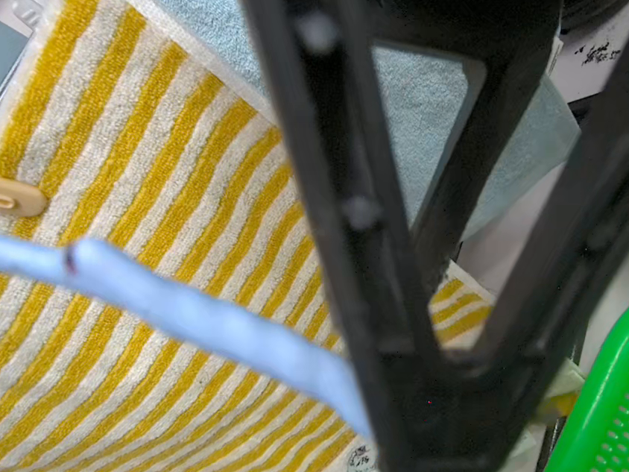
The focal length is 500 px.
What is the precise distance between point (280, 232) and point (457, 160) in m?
0.172

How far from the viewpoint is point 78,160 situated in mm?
235

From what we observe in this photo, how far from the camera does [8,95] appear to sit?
224mm

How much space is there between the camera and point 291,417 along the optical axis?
0.334 m

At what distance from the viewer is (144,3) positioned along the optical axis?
0.695ft

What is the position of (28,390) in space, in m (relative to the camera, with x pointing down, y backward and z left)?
(0.075, -0.290, 0.138)

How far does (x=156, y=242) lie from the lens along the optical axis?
0.846 ft

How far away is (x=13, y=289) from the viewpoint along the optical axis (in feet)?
0.845

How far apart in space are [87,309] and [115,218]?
4.9cm

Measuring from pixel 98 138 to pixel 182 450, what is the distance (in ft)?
0.662

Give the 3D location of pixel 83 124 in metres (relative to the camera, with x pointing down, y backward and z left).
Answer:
(-0.039, -0.227, 0.085)

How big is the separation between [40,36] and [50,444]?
0.722ft

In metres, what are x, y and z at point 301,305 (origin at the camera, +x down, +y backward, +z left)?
(0.037, -0.292, 0.004)

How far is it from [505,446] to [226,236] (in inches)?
8.59

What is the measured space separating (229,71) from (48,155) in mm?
77

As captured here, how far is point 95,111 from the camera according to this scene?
0.741 ft

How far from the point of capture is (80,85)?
0.723 feet

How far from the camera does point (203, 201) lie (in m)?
0.252
